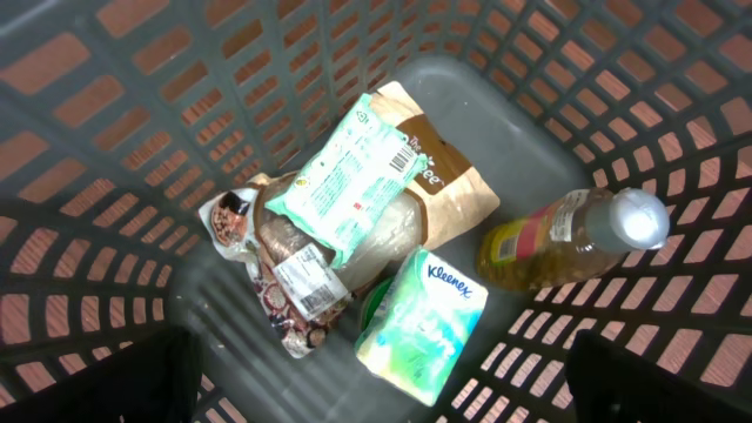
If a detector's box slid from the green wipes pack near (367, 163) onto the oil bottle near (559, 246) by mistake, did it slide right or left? right
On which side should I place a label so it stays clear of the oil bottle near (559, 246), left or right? left
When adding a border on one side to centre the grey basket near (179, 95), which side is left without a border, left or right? right
